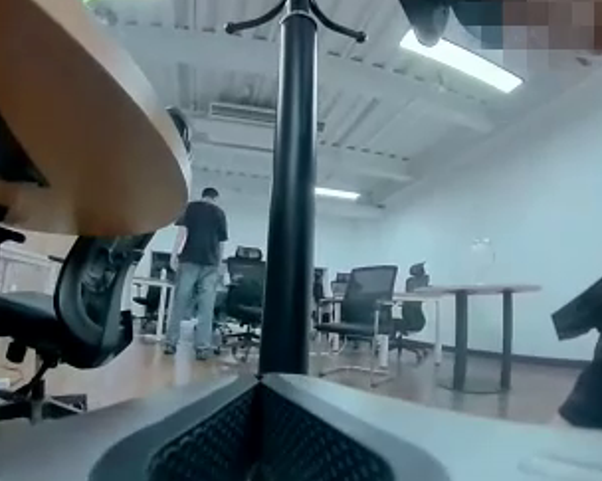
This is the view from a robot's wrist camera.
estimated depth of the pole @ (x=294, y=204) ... 30 cm
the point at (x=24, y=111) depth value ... 16 cm
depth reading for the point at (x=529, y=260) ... 282 cm
